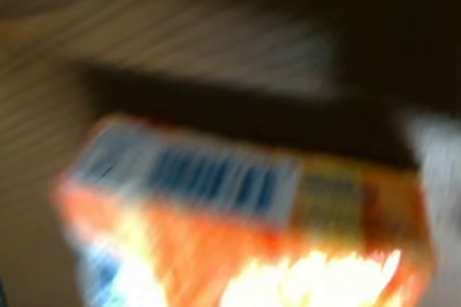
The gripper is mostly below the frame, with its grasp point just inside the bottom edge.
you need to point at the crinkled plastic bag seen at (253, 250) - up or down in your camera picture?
up
